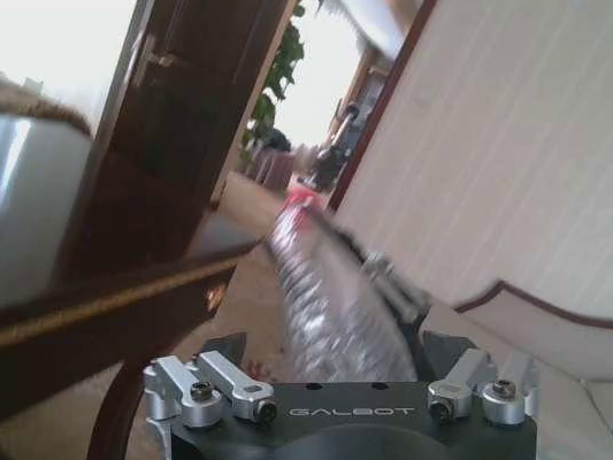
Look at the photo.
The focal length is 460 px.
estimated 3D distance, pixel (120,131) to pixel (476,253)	6.2 ft
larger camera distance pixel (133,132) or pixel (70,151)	pixel (133,132)
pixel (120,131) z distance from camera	7.2 ft
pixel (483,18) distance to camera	7.3 ft
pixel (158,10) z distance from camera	6.7 ft
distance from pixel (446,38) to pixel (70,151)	6.8 ft
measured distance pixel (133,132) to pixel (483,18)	5.9 ft
